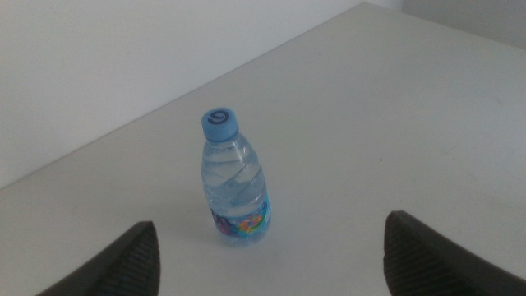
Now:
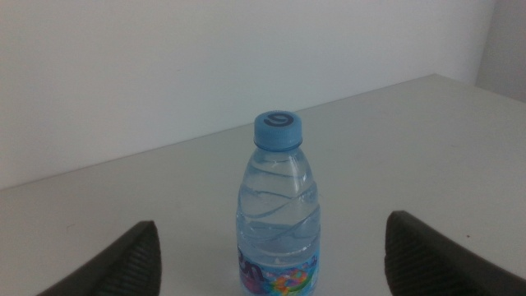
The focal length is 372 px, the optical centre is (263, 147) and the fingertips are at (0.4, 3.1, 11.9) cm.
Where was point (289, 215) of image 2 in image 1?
[240, 180]
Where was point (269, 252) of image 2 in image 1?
[231, 208]
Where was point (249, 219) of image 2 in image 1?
[213, 189]
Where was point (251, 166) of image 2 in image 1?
[205, 153]
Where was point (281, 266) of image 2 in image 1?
[241, 215]
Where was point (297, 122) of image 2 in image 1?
[232, 116]
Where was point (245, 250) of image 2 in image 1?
[214, 209]
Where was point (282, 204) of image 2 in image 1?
[234, 174]
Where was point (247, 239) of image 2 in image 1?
[214, 202]
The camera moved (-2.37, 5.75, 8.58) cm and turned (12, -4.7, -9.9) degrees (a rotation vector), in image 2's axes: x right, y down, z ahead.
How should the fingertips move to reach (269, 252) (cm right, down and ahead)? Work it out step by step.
Same point in image 1: (231, 208)
Lens distortion: small
Corrected for the turn = (231, 208) rotated by (-12, 4.7, 9.9) degrees = (243, 287)
Disparity in y = 287 - 252 = 35 px
Pixels from centre = 287 - 147 = 140 px
Depth = (focal length * move down - pixels from centre * move ahead) / disparity = (372 * 5.75 - 140 * 8.58) / 35 = (2139 - 1201.2) / 35 = 937.8 / 35 = 26.8 cm
Right of the camera = (x - centre x) * depth / focal length = (269 - 263) * 26.8 / 372 = 0.4 cm
Down from the camera = (y - centre y) * depth / focal length = (252 - 147) * 26.8 / 372 = 7.6 cm
From the fingertips = (right, down, depth) - fingertips = (0.4, 7.6, 26.8) - (0.4, 3.1, 11.9) = (0.0, 4.5, 14.9) cm
Between the fingers? no
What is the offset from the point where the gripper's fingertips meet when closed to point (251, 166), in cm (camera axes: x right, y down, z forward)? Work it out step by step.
Same point in image 1: (205, 153)
Lens distortion: small
Corrected for the turn = (205, 153) rotated by (-12, 4.7, 9.9) degrees = (228, 224)
Disparity in y = 224 - 166 = 58 px
Pixels from centre = 224 - 147 = 77 px
Depth = (focal length * move down - pixels from centre * move ahead) / disparity = (372 * 5.75 - 77 * 8.58) / 58 = (2139 - 660.66) / 58 = 1478.34 / 58 = 25.5 cm
Right of the camera = (x - centre x) * depth / focal length = (251 - 263) * 25.5 / 372 = -0.8 cm
Down from the camera = (y - centre y) * depth / focal length = (166 - 147) * 25.5 / 372 = 1.3 cm
From the fingertips = (right, down, depth) - fingertips = (-0.8, 1.3, 25.5) - (0.4, 3.1, 11.9) = (-1.2, -1.8, 13.6) cm
Between the fingers? no
